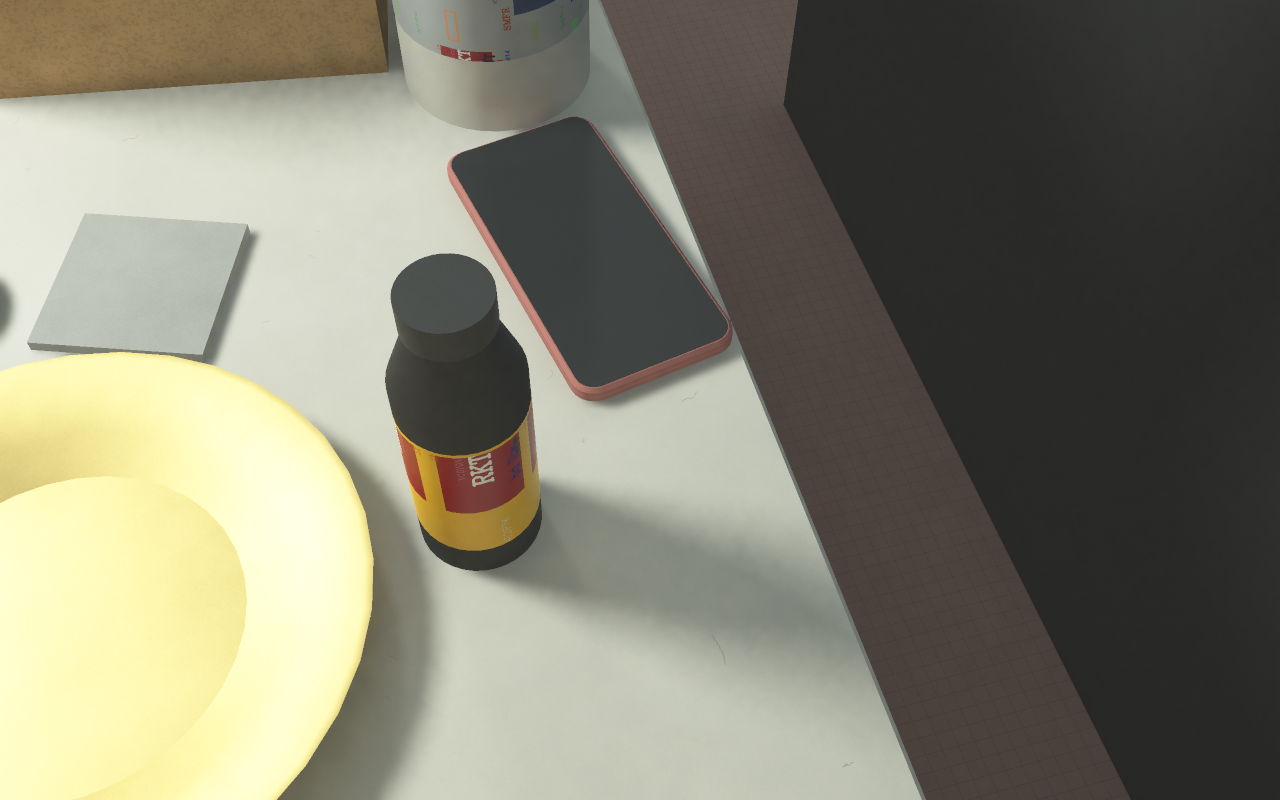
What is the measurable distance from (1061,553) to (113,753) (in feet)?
2.712

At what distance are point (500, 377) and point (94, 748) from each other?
0.594 ft

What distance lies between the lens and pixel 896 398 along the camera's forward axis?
1254mm

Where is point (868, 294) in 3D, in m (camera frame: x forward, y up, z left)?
(1.331, 0.110, -0.238)

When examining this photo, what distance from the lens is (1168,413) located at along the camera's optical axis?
861 mm

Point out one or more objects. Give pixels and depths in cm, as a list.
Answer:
- phone (588, 258): 52.9 cm

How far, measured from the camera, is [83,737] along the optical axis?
16.21 inches

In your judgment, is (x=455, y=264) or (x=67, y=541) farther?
(x=67, y=541)

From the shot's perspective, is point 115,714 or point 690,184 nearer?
point 115,714

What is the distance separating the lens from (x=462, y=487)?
407 mm

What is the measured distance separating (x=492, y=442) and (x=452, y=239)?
0.580 feet

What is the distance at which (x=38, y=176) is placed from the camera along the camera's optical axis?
563 millimetres

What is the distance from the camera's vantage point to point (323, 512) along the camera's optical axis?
1.469 feet

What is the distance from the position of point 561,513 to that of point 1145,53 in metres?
0.546

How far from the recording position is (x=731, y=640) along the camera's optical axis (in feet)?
1.442

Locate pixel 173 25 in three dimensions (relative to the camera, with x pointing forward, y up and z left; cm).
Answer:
(57.1, 16.7, 20.8)

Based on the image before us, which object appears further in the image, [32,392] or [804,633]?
[32,392]

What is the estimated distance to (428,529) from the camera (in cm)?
44.2
